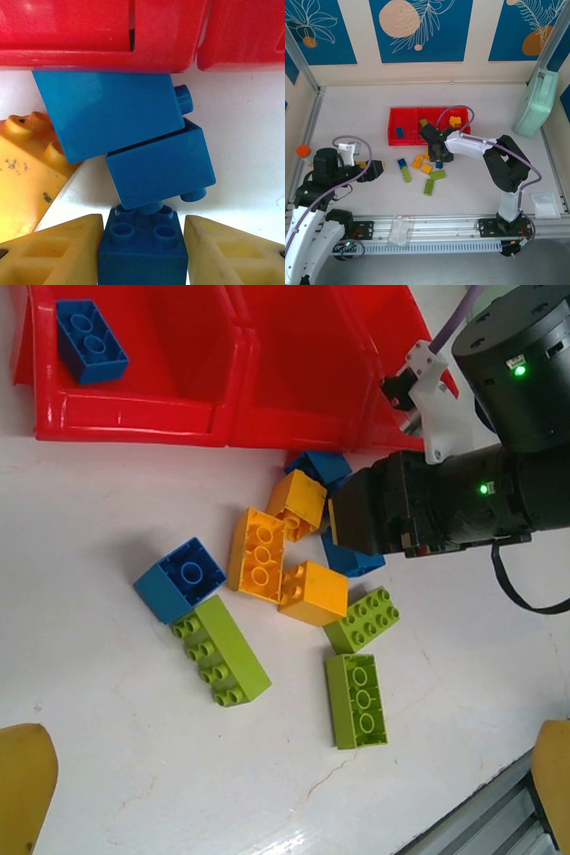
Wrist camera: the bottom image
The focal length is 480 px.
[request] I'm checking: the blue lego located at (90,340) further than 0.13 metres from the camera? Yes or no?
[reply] yes
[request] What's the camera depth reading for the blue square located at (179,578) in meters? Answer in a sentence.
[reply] The camera depth at the blue square located at (179,578) is 0.266 metres.
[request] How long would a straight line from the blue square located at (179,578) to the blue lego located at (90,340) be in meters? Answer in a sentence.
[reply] The blue lego located at (90,340) lies at a distance from the blue square located at (179,578) of about 0.163 metres.
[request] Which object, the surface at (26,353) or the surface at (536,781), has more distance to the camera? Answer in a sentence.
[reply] Ranking the surface at (26,353) and the surface at (536,781) by depth, the farther comes out as the surface at (26,353).
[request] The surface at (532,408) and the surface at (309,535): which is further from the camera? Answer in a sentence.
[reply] When the surface at (532,408) and the surface at (309,535) are compared by camera distance, the farther is the surface at (309,535).
